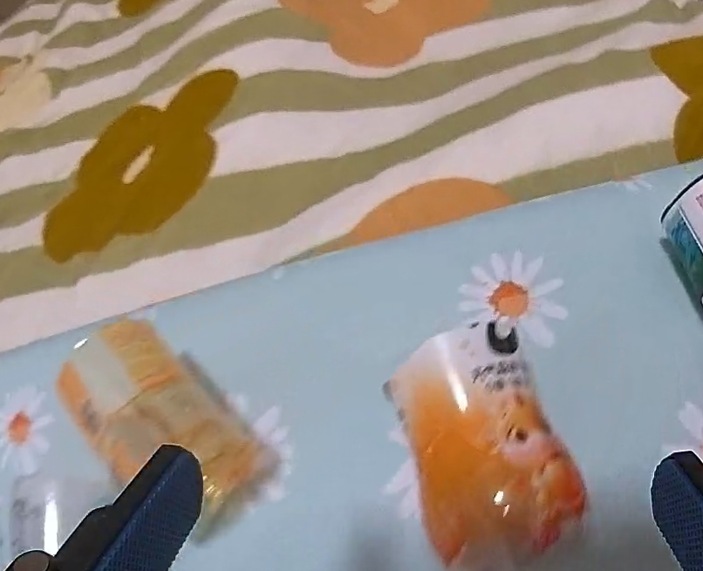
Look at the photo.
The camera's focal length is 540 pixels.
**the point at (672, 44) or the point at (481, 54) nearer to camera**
The point at (672, 44).

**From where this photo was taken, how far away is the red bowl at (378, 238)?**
Not in the image.

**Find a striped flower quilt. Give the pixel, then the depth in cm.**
(258, 71), 60.9 centimetres

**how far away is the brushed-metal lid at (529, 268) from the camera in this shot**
No brushed-metal lid visible.

